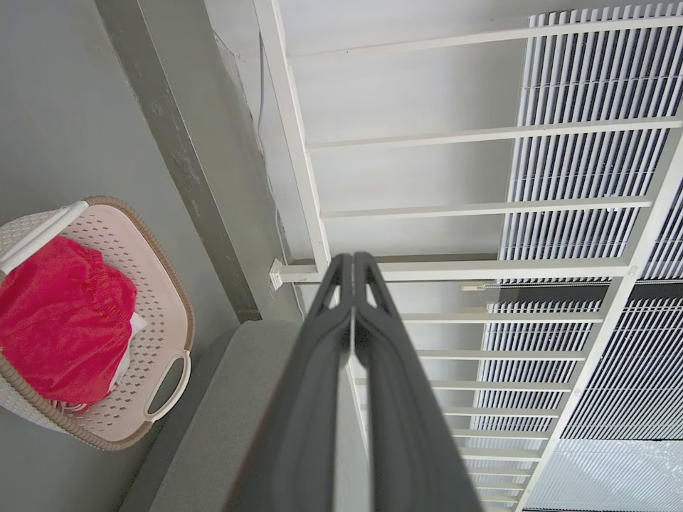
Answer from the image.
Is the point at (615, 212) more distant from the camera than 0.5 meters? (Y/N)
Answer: Y
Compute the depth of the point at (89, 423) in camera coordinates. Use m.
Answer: 0.444 meters
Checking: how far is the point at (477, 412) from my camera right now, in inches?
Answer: 54.7 inches
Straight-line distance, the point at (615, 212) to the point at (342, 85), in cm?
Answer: 76.0 centimeters
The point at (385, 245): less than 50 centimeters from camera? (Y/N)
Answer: N
